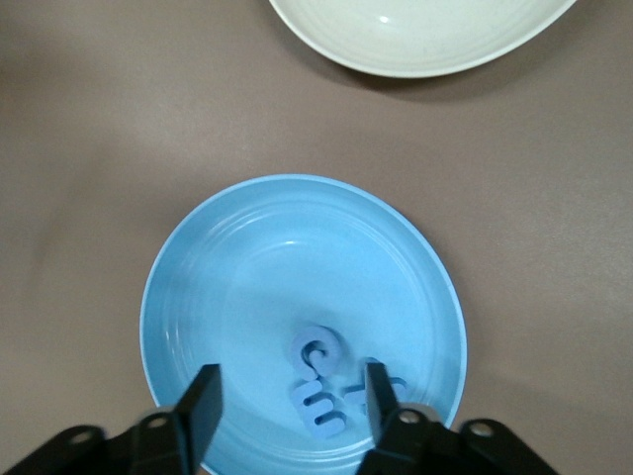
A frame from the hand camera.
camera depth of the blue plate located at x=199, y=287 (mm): 247
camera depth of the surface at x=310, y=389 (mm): 233
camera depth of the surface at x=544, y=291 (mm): 216
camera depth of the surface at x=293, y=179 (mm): 217
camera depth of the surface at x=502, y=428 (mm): 105
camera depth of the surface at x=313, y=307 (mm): 237
